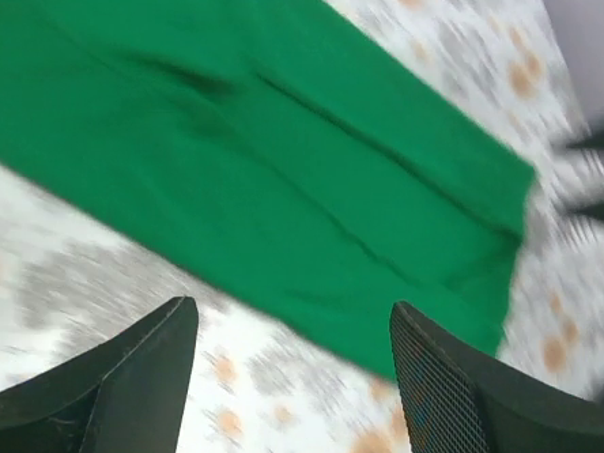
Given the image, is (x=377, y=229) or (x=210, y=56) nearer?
(x=210, y=56)

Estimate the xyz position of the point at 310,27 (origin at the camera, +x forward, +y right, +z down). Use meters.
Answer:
(0.441, 0.007, -0.162)

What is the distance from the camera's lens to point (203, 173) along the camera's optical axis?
357 millimetres

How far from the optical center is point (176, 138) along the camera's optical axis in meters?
0.347

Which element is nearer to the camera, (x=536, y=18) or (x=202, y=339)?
(x=202, y=339)

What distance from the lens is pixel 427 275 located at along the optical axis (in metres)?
0.468

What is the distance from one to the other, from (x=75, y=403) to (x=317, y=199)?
13.46 inches

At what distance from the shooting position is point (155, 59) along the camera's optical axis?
352 mm

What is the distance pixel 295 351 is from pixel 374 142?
18.8cm

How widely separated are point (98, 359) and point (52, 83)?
269mm

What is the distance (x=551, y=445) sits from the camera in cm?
5.5

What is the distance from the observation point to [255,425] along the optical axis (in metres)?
0.356

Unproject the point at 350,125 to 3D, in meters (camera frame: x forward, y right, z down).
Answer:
(0.442, 0.039, -0.082)

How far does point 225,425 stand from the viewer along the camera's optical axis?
345 mm

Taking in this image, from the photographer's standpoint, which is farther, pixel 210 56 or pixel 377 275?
pixel 377 275

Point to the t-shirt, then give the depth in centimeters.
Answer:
[210, 120], 36.0 centimeters

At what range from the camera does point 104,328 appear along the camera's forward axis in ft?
1.034

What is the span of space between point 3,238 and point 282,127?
20.5 cm
